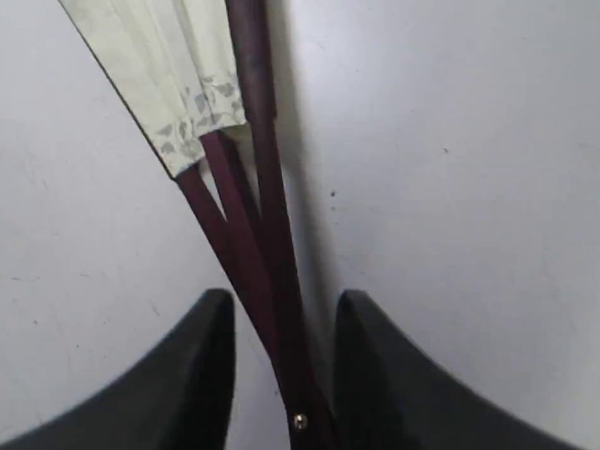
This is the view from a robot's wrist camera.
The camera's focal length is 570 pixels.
Q: If I'm looking through this camera, how far away is point [214, 216]? A rough figure will do.
A: 249 mm
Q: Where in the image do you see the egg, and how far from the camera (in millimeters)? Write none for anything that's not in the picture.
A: none
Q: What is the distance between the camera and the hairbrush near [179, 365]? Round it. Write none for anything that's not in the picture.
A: none
Q: Quick one: depth of the fan near [253, 251]? A rough figure will do. Write none for anything that's not in the picture.
A: 223 mm
Q: Where in the image do you see a small metal rivet, and how far from the camera (in millimeters)? Write none for anything that's not in the picture.
A: [299, 420], 203 mm
